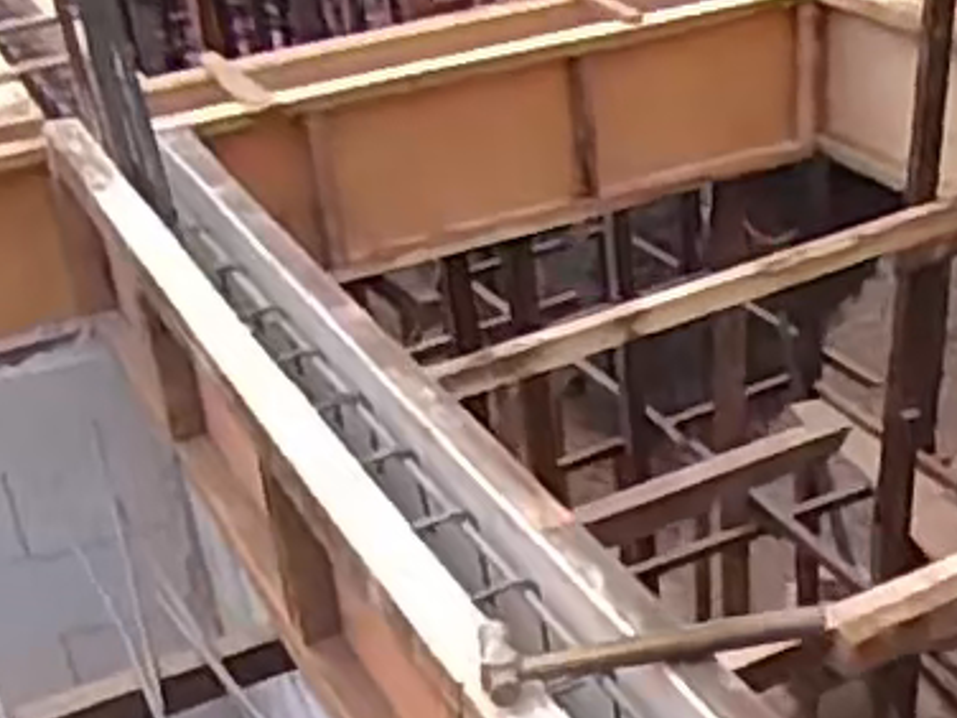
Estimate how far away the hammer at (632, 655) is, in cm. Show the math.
Edge pixels: (479, 659), (824, 639)
Real span across the view ≈ 31.5 cm
Apparent span = √((824 − 479)² + (659 − 639)²) = 346 px
Focal length ≈ 1450 px
Depth = focal length × real span ÷ apparent span = 1450 × 31.5 ÷ 346 = 132.0 cm
